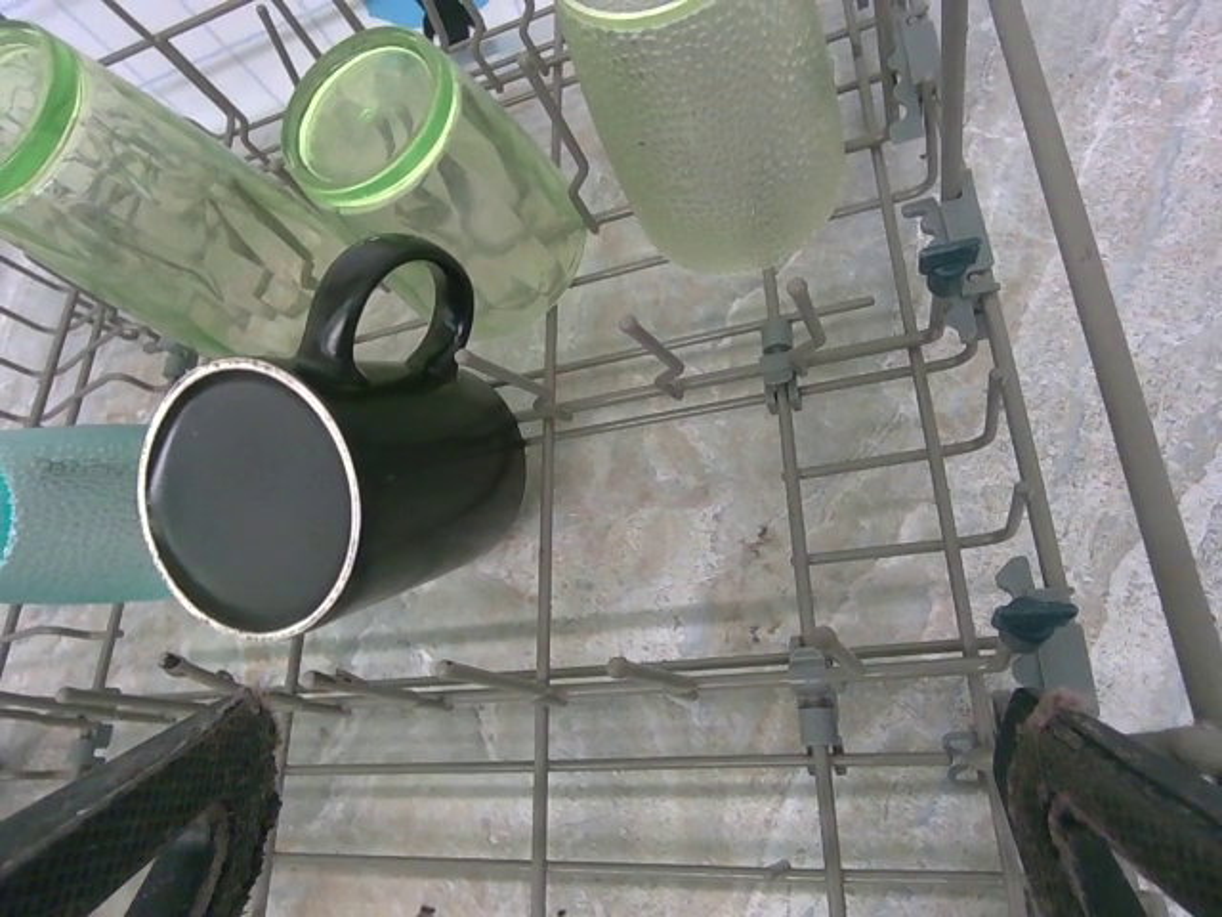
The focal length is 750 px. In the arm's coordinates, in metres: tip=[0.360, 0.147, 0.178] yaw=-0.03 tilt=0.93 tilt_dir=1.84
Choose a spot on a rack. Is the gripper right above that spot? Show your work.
Rack: pixel (804, 667)
Going straight down, the gripper lands at: (805, 765)
Gap right in the image ≈ 0.003 m
Gap up in the image ≈ 0.025 m
Image right, in the arm's axes = (cos(yaw), sin(yaw)) = (cos(-0.03), sin(-0.03)) = (1.000, -0.030)
Image up, in the arm's axes = (-sin(yaw), cos(yaw)) = (0.030, 1.000)
Move = gap right × image right + gap up × image up = 0.003 × (1.000, -0.030) + 0.025 × (0.030, 1.000) = (0.004, 0.025) m
Goal = tip + move = (0.360, 0.147) + (0.004, 0.025) = (0.364, 0.172) m
Length of the move = √(0.004² + 0.025²) = 0.025 m
Lined up (within 0.02 m)? 0.025 ≥ 0.02, so no
